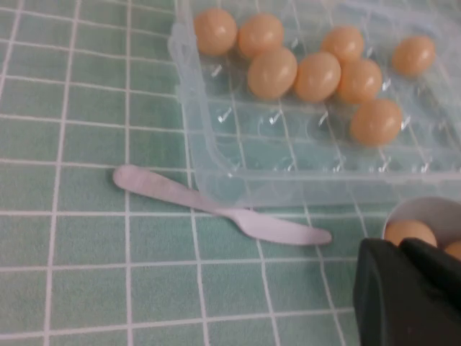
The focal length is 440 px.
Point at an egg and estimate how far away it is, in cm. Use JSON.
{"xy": [272, 70], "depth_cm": 38.6}
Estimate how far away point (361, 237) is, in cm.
35.3
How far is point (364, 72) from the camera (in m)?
0.413
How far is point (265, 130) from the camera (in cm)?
38.7
